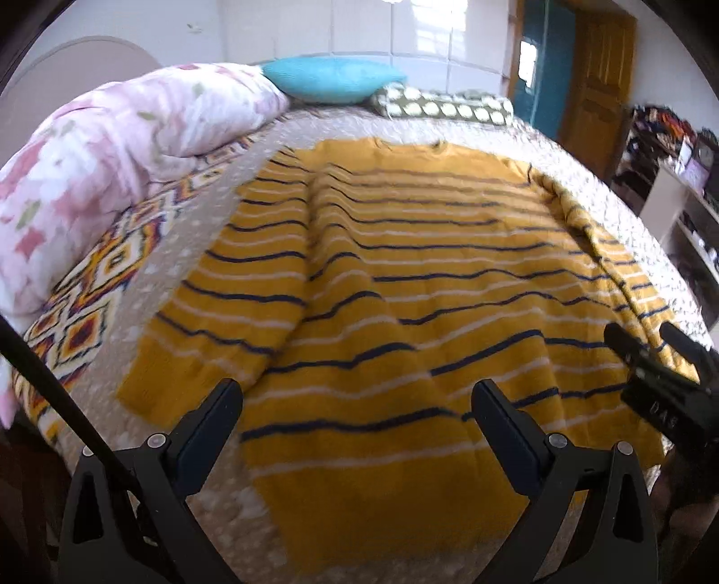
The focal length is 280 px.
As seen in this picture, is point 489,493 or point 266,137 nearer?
point 489,493

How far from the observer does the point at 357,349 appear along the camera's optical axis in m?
0.160

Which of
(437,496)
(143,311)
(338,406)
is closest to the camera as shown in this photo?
(437,496)

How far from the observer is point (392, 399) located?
5.42 inches

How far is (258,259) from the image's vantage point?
0.223 metres

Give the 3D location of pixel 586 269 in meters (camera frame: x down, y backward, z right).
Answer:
(-0.034, -0.218, 0.243)

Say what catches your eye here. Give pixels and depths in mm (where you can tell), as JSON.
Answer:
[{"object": "pink floral duvet", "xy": [113, 157]}, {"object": "sweater", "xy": [405, 279], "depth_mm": 217}, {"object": "turquoise pillow", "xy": [333, 79], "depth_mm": 589}]

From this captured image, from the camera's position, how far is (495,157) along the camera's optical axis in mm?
410

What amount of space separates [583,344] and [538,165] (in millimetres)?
491

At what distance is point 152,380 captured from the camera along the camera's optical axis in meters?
0.136

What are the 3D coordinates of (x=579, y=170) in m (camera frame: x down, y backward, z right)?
(-0.347, -0.494, 0.588)

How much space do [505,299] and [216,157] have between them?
0.606 meters

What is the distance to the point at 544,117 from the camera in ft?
6.946

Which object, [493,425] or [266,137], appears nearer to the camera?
[493,425]

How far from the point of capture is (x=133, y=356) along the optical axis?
16.1 centimetres

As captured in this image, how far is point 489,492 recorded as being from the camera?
103 millimetres

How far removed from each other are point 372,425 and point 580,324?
179 mm

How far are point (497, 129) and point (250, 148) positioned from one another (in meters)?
0.697
